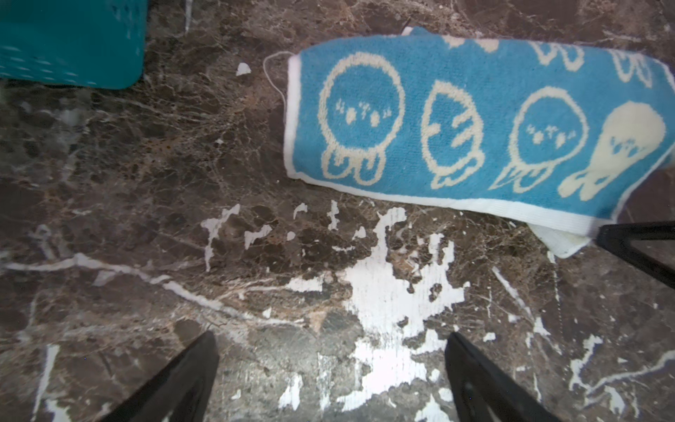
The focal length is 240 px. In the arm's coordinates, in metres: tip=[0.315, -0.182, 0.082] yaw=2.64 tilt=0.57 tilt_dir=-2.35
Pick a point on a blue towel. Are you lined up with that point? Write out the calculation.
Blue towel: pixel (526, 130)
Going straight down, the gripper lands at: (307, 297)
Offset right in the image: about 0.111 m
Offset up in the image: about 0.094 m
Image right, in the arm's axes = (cos(yaw), sin(yaw)) = (cos(2.64), sin(2.64)) = (-0.877, 0.481)
Image up, in the arm's axes = (-sin(yaw), cos(yaw)) = (-0.481, -0.877)
Move = offset right * image right + offset up * image up = 0.111 * (-0.877, 0.481) + 0.094 * (-0.481, -0.877) = (-0.143, -0.029) m
Goal = tip + move = (0.315, -0.182) + (-0.143, -0.029) = (0.172, -0.211) m
Distance to move = sqrt((-0.143)^2 + (-0.029)^2) = 0.146 m
Lined up (within 0.02 m)? 0.146 >= 0.02, so no
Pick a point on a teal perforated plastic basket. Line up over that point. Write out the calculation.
Teal perforated plastic basket: pixel (66, 41)
Going straight down, the gripper lands at: (307, 297)
Offset right in the image: about -0.106 m
Offset up in the image: about 0.116 m
Image right, in the arm's axes = (cos(yaw), sin(yaw)) = (cos(2.64), sin(2.64)) = (-0.877, 0.481)
Image up, in the arm's axes = (-sin(yaw), cos(yaw)) = (-0.481, -0.877)
Move = offset right * image right + offset up * image up = -0.106 * (-0.877, 0.481) + 0.116 * (-0.481, -0.877) = (0.037, -0.153) m
Goal = tip + move = (0.315, -0.182) + (0.037, -0.153) = (0.352, -0.335) m
Distance to move = sqrt(0.037^2 + (-0.153)^2) = 0.157 m
Lined up before the move (within 0.02 m)? 0.157 >= 0.02, so no
